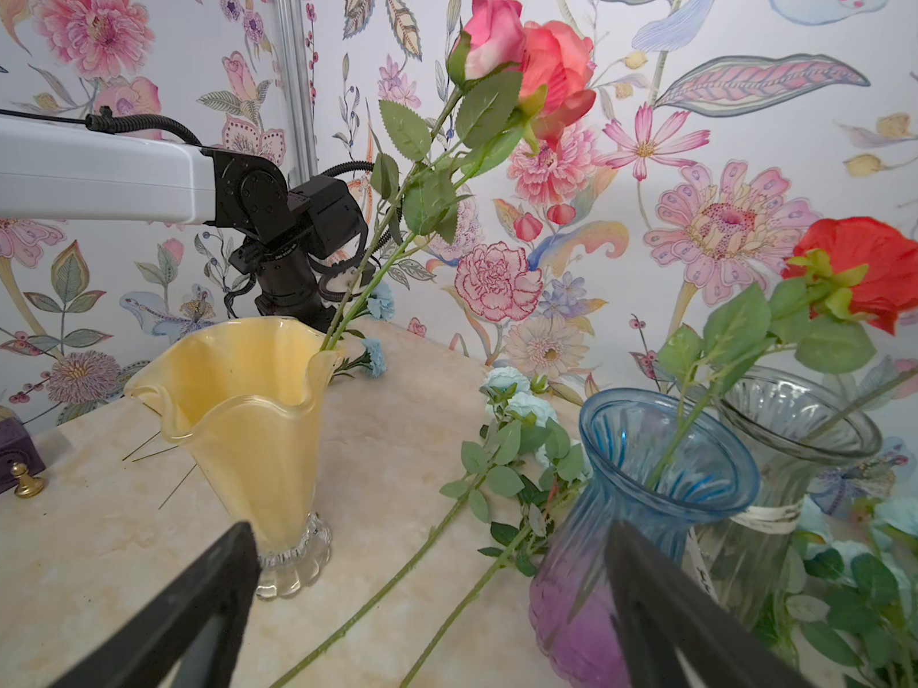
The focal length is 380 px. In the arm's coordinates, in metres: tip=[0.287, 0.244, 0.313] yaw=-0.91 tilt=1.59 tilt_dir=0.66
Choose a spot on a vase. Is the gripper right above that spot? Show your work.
Vase: at (628, 419)
Where the gripper would land: below the picture
Error right in the picture ≈ 0.144 m
Error up in the picture ≈ 0.164 m
Picture right, in the arm's axes = (cos(yaw), sin(yaw)) = (cos(-0.91), sin(-0.91)) = (0.614, -0.790)
Picture up, in the arm's axes = (-sin(yaw), cos(yaw)) = (0.790, 0.614)
Move = error right × picture right + error up × picture up = 0.144 × (0.614, -0.790) + 0.164 × (0.790, 0.614) = (0.218, -0.013) m
Target = tip + move = (0.287, 0.244) + (0.218, -0.013) = (0.505, 0.231) m
Length of the move = √(0.218² + (-0.013)²) = 0.218 m
Lined up (within 0.02 m)? 0.218 ≥ 0.02, so no
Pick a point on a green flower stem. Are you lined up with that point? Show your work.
Green flower stem: at (437, 531)
Where the gripper would land: below the picture
Error right in the picture ≈ 0.008 m
Error up in the picture ≈ 0.229 m
Picture right, in the arm's axes = (cos(yaw), sin(yaw)) = (cos(-0.91), sin(-0.91)) = (0.614, -0.790)
Picture up, in the arm's axes = (-sin(yaw), cos(yaw)) = (0.790, 0.614)
Move = error right × picture right + error up × picture up = 0.008 × (0.614, -0.790) + 0.229 × (0.790, 0.614) = (0.186, 0.134) m
Target = tip + move = (0.287, 0.244) + (0.186, 0.134) = (0.473, 0.378) m
Length of the move = √(0.186² + 0.134²) = 0.229 m
Lined up (within 0.02 m)? 0.229 ≥ 0.02, so no
